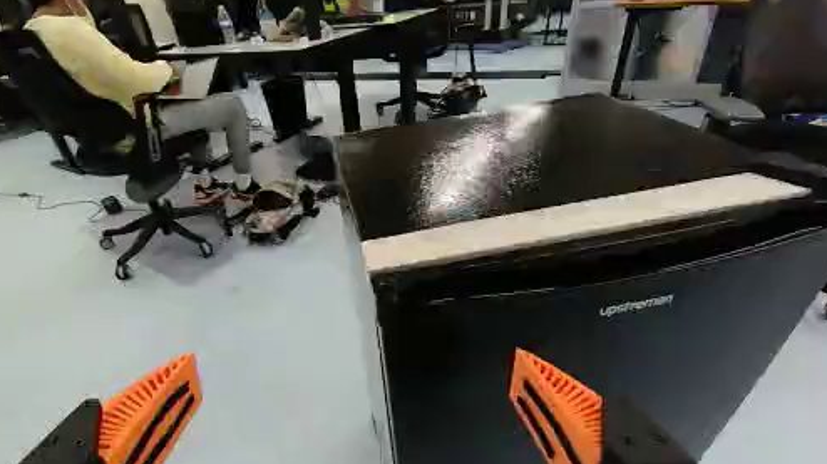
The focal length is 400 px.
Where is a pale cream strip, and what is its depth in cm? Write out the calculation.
Pixel: (601, 216)
Endpoints: (364, 259), (787, 183)
Size in pixels = √((787 − 364)² + (259 − 183)²) = 430 px
Physical size ≈ 41.7 cm
Depth = focal length × physical size ÷ size in pixels = 400 × 41.7 ÷ 430 = 38.8 cm
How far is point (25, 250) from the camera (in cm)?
222.8
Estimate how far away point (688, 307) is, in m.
0.38
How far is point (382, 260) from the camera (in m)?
0.35
